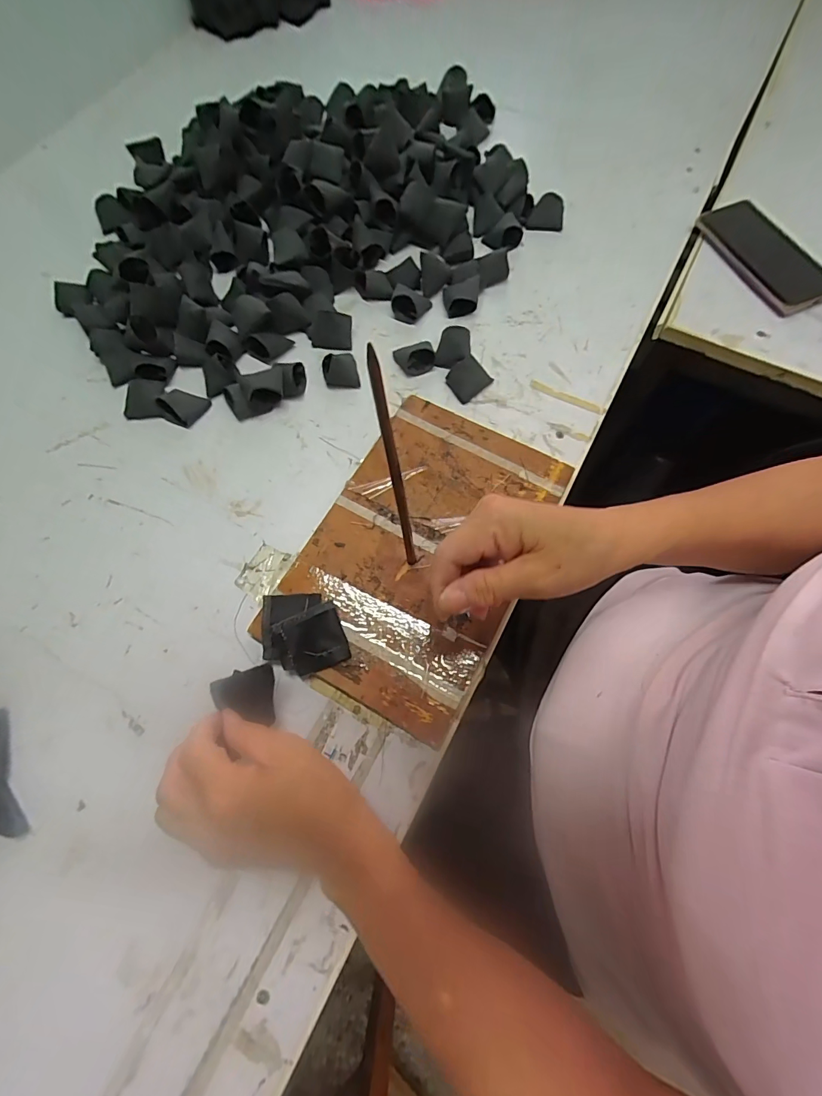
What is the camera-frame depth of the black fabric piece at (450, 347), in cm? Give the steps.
Opposite edges: (451, 325), (451, 369)
True span across the view: about 4.5 cm
Span in pixels = 369 - 325 = 44 px
Focal length: about 430 px
Distance from the camera = focal length * true span / span in pixels = 430 * 4.5 / 44 = 44.0 cm
